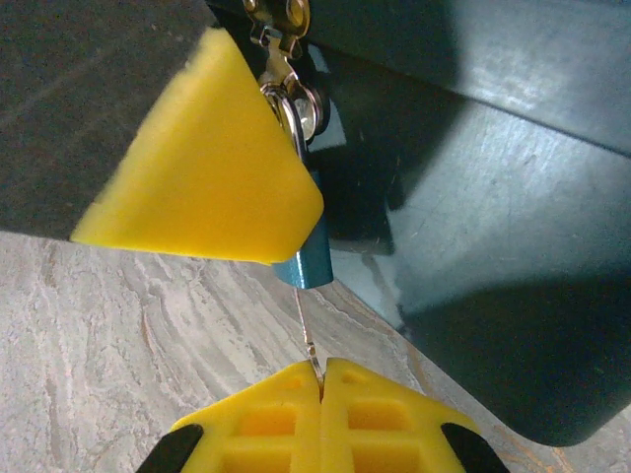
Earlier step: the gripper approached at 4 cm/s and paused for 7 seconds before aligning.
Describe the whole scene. Yellow gripper fingers hold a thin metal piece just below a small teal padlock. The padlock hangs from a brass-coloured latch on a dark teal, smooth-sided case. Beneath it is a pale, marble-patterned surface with grey and brown veins.
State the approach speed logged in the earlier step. The logged approach speed was 4 cm/s.
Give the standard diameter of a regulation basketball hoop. A regulation basketball hoop is 18 inches, or about 46 cm, in diameter.
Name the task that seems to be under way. Unlocking a padlock with a key
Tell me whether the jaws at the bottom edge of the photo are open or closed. The jaws at the bottom edge are closed together.
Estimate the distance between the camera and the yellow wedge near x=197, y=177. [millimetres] about 56 millimeters
